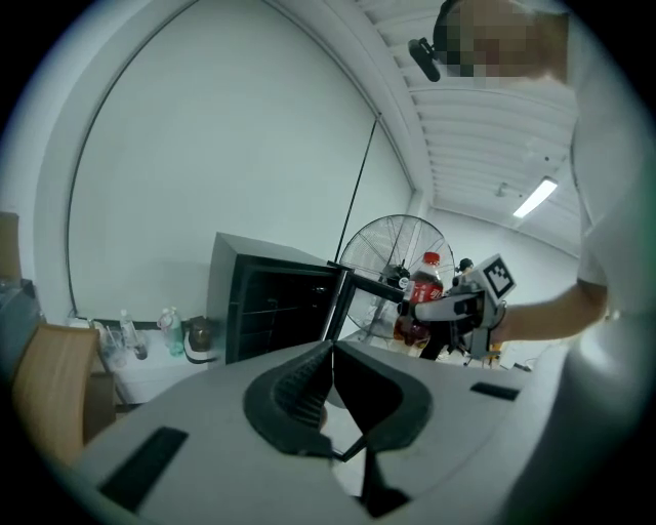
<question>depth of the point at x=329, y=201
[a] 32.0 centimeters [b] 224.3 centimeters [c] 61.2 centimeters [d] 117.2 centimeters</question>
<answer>[d] 117.2 centimeters</answer>
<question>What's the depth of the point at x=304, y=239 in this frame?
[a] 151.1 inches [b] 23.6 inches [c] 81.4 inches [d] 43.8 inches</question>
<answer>[d] 43.8 inches</answer>
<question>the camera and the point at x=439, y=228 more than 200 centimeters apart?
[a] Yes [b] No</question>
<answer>[a] Yes</answer>
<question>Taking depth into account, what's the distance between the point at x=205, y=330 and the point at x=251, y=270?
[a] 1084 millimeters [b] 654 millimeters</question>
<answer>[b] 654 millimeters</answer>
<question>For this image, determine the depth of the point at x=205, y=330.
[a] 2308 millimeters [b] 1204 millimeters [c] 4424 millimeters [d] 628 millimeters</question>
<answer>[d] 628 millimeters</answer>
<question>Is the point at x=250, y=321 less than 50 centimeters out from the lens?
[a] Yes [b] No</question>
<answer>[b] No</answer>
